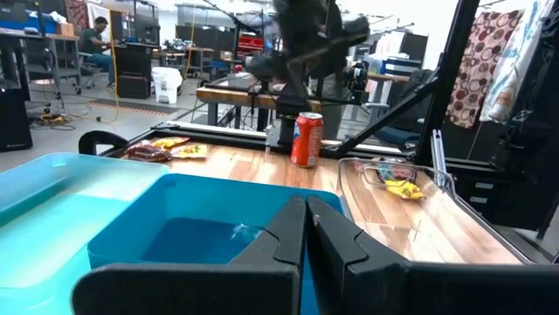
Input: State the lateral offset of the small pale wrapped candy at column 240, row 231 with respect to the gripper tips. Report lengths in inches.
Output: 2.7 in to the left.
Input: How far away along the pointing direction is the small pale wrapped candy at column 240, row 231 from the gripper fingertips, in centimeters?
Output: Roughly 25.1 cm.
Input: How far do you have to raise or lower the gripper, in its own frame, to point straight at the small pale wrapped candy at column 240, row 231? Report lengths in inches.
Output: 7.1 in down.
